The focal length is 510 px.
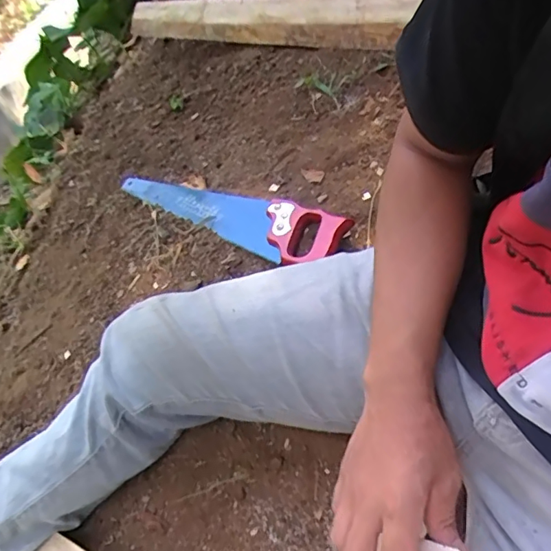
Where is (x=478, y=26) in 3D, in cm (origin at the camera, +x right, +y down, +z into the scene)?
(11.8, -14.4, 29.7)

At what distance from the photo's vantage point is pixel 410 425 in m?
0.363

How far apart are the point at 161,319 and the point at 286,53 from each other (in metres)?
0.691

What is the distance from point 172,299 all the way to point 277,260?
0.202 m

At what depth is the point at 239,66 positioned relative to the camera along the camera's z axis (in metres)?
1.035

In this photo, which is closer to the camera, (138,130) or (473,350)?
(473,350)

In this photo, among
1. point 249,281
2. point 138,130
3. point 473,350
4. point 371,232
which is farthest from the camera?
point 138,130

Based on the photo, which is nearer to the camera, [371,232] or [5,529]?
[5,529]

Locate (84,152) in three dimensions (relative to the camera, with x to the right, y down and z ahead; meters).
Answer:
(-0.428, -0.277, 1.149)

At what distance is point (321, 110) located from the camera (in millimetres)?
865

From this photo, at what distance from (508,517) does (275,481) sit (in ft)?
0.785

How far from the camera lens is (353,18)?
0.932m

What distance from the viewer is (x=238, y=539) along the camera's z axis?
1.698ft

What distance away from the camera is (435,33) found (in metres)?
0.340

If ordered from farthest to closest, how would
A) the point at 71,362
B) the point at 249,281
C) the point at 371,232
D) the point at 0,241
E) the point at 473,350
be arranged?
1. the point at 0,241
2. the point at 71,362
3. the point at 371,232
4. the point at 249,281
5. the point at 473,350

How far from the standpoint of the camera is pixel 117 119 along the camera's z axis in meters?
1.107

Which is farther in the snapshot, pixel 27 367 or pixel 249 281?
pixel 27 367

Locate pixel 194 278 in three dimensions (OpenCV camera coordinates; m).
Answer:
(-0.114, 0.004, 0.720)

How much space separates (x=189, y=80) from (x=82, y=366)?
2.136 feet

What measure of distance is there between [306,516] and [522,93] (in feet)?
1.395

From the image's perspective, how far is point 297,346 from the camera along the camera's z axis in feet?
1.511

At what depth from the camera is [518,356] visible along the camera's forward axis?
13.02 inches

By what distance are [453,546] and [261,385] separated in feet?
0.658
